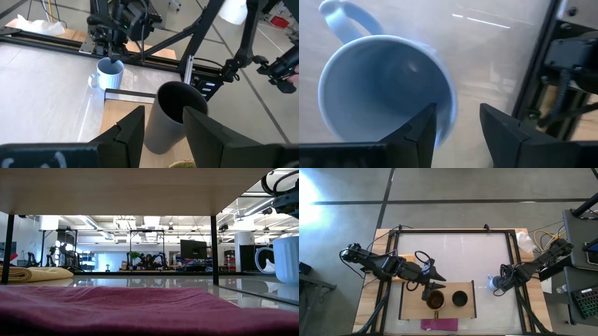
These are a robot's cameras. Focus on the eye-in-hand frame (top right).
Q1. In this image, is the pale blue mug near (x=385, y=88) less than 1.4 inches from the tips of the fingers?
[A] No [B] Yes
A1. A

